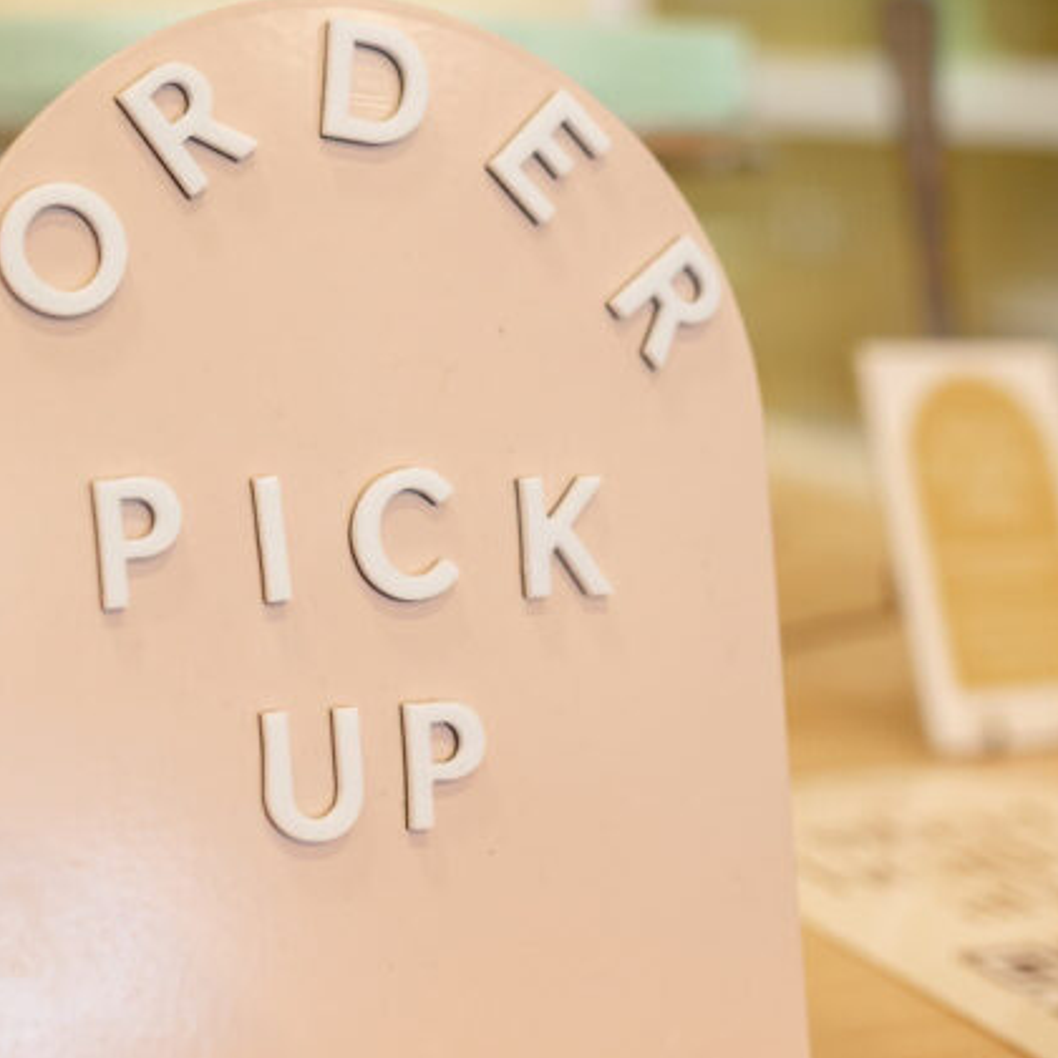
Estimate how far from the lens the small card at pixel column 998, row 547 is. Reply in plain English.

Relative to the camera, the small card at pixel column 998, row 547 sits at a depth of 87.3 cm.

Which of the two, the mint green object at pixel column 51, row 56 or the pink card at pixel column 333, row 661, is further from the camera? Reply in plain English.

In terms of distance to the camera, between the mint green object at pixel column 51, row 56 and the pink card at pixel column 333, row 661 the larger belongs to the mint green object.

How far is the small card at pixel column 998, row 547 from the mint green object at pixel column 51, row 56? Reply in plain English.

The distance of the small card at pixel column 998, row 547 from the mint green object at pixel column 51, row 56 is about 26.5 cm.

